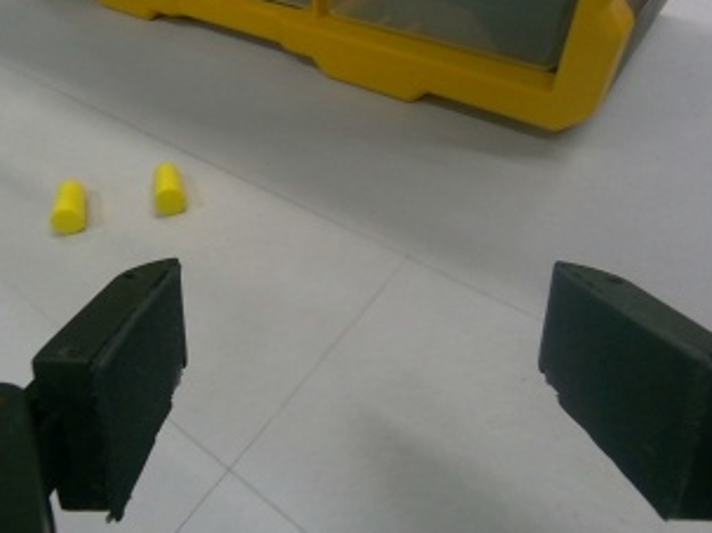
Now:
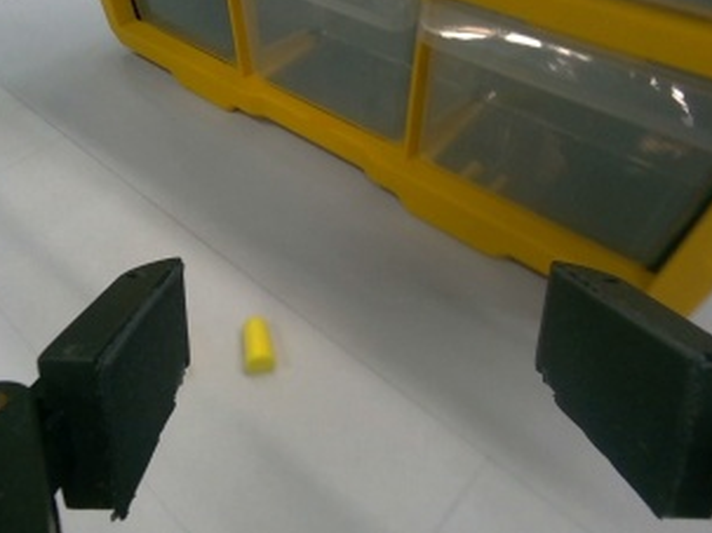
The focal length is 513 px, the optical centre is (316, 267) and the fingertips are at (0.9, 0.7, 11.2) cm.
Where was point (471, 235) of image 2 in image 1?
[389, 82]
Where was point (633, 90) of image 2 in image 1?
out of view
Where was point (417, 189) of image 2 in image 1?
[332, 42]
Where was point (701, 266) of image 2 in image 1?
[595, 28]
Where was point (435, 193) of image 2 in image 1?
[351, 42]
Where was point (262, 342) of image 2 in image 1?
[171, 181]
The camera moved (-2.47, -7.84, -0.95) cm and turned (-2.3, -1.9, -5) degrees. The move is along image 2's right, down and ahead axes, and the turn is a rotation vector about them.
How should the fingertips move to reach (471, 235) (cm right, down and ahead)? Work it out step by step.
In image 1: (389, 82)
Lens distortion: small
With the camera's turn undone = (389, 82) rotated by (2.3, 1.9, 5) degrees = (425, 65)
Parallax in y = 65 - 235 = -170 px
Pixels from centre = 65 - 267 = -202 px
Depth = (focal length · move down - pixels from centre · move ahead) / parallax = (513 · (-7.84) - (-202) · (-0.95)) / (-170) = (-4021.92 - 191.9) / (-170) = -4213.82 / (-170) = 24.8 cm
Right of the camera = (x - centre x) · depth / focal length = (471 - 316) · 24.8 / 513 = 7.5 cm
Down from the camera = (y - centre y) · depth / focal length = (235 - 267) · 24.8 / 513 = -1.5 cm
From the fingertips = (right, down, depth) - fingertips = (7.5, -1.5, 24.8) - (0.9, 0.7, 11.2) = (6.6, -2.2, 13.6) cm
Would the fingertips close on that exact spot? no
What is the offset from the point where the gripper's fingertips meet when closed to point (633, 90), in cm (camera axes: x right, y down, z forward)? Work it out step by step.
In image 1: out of view, so can't triangulate
Depth ≈ 15.9 cm
Right of the camera = (x - centre x) · depth / focal length = (633 - 316) · 15.9 / 513 = 9.8 cm
Down from the camera = (y - centre y) · depth / focal length = (90 - 267) · 15.9 / 513 = -5.5 cm
From the fingertips = (right, down, depth) - fingertips = (9.8, -5.5, 15.9) - (0.9, 0.7, 11.2) = (8.9, -6.2, 4.7) cm
Would the fingertips close on that exact spot? no
